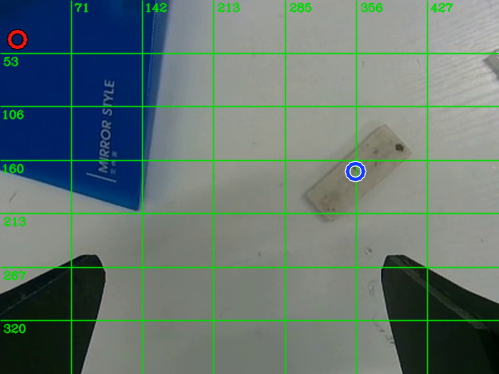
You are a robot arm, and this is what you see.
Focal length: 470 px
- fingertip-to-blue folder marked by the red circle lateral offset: 5.5 in to the left.
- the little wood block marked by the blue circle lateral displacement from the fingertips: 2.1 in to the right.
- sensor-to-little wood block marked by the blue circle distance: 9.4 in.
